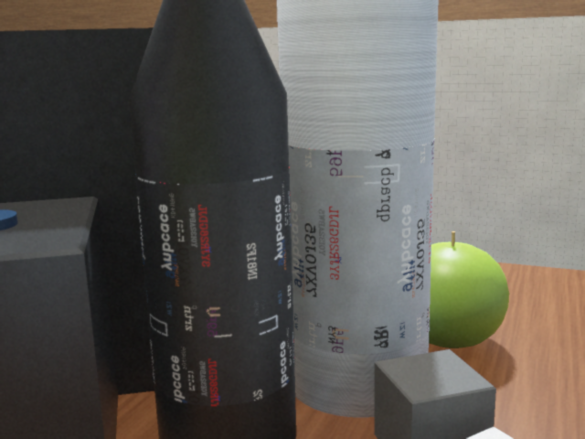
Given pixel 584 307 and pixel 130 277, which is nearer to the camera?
pixel 130 277

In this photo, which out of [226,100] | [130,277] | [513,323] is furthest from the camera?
[513,323]

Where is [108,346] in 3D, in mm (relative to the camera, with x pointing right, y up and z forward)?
(-101, -70, 365)

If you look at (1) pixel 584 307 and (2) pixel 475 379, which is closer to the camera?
(2) pixel 475 379

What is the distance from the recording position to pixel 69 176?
37.7 centimetres

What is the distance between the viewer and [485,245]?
82.3 cm

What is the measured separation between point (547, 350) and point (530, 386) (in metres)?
0.056

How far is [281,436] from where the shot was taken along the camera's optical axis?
13.58 inches

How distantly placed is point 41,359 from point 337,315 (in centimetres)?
15.8

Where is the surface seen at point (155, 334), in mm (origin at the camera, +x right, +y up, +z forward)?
(-68, -57, 330)

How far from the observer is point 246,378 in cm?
32.3

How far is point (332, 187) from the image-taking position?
1.155 feet

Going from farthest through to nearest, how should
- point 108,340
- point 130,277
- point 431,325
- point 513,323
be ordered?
point 513,323
point 431,325
point 130,277
point 108,340

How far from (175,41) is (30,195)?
143 mm

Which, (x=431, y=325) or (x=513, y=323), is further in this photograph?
(x=513, y=323)

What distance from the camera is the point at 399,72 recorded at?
338 millimetres

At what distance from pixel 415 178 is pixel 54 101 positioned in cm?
20.2

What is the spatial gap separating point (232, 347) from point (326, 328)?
0.247 feet

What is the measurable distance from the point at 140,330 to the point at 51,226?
11.5 cm

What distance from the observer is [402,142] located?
348 mm

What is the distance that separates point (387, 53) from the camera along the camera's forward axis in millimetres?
333

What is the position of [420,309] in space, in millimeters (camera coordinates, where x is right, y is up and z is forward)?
(73, -52, 382)

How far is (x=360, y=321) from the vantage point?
36.8 cm
